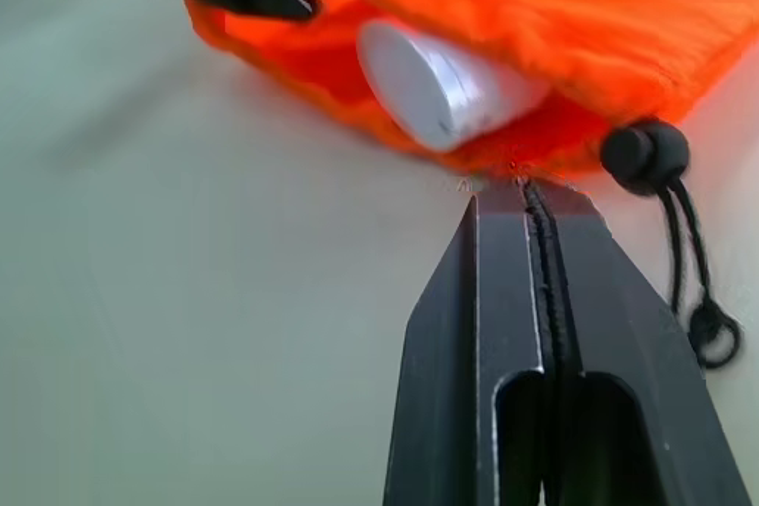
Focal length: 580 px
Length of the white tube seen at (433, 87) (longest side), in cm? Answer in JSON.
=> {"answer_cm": 4.0}
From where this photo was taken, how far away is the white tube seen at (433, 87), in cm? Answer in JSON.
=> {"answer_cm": 13.1}
